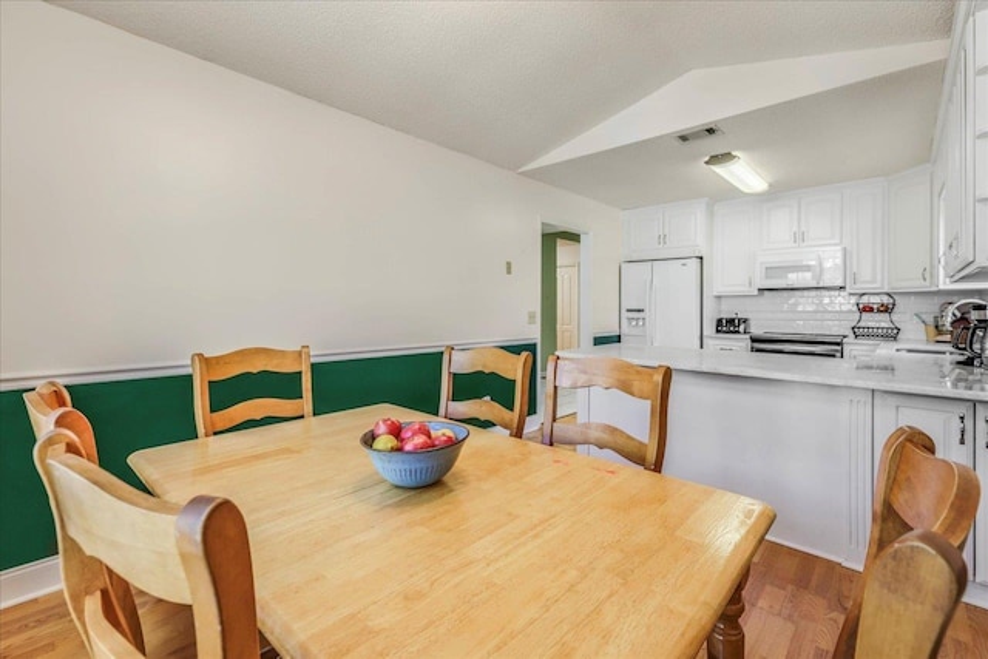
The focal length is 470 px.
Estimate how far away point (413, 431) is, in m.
1.07
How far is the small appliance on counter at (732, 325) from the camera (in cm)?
501.2
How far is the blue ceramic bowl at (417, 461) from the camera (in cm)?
100.5
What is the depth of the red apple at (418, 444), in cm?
102.0
